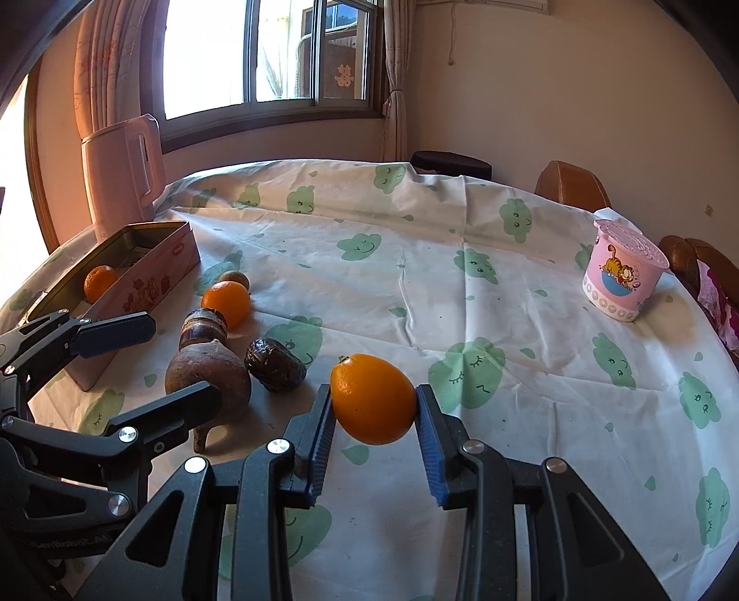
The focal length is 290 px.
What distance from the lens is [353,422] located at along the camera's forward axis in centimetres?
10.2

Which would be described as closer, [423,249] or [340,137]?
[423,249]

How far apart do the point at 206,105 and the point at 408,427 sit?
1.57m

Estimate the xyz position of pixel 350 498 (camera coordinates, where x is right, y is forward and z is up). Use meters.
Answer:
(-0.011, 0.115, -0.085)

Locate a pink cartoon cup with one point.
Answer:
(621, 276)

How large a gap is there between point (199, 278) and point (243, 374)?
0.17 meters

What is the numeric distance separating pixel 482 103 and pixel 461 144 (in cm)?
43.2

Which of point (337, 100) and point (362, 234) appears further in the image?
point (337, 100)

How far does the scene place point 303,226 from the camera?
1.081 feet

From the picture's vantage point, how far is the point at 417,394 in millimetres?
111

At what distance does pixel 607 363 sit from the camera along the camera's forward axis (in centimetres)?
17.9

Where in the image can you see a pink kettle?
[124,174]

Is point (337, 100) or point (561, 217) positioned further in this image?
point (337, 100)

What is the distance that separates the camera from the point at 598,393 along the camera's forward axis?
0.518ft

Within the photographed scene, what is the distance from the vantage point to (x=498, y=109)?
1623 mm

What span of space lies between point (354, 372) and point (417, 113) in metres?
2.63

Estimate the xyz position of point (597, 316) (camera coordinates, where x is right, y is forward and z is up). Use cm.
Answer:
(23.4, 22.7, 0.2)

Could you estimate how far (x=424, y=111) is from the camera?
1940 mm

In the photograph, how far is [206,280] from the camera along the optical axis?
240 millimetres
